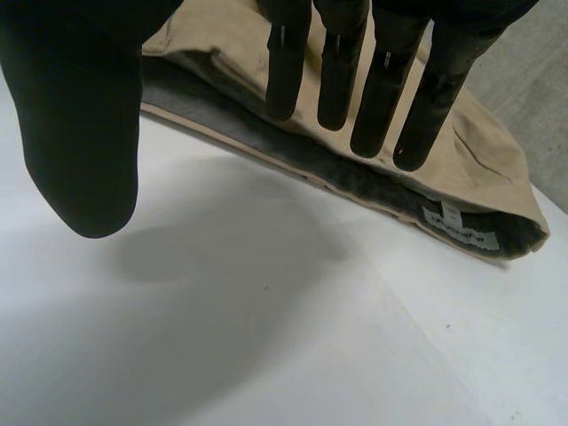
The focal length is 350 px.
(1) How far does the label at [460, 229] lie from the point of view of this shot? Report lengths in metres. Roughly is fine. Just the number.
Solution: 0.27
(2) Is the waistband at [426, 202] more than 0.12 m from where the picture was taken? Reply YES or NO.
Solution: YES.
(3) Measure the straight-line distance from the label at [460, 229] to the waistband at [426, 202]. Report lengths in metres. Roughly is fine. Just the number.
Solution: 0.03
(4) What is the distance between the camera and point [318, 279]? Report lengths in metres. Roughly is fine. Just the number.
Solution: 0.17
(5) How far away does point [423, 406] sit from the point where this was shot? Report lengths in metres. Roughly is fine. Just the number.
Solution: 0.15
